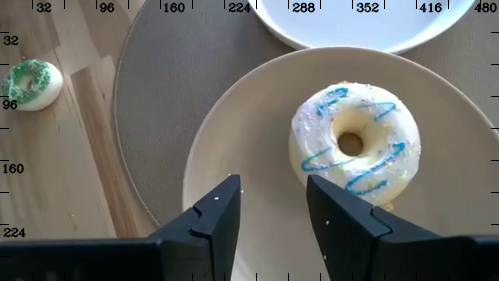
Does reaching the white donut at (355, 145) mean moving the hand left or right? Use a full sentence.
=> For alignment with the white donut at (355, 145), the direction of travel is right.
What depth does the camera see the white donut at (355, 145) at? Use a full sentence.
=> The distance from the camera to the white donut at (355, 145) is 16.6 centimetres.
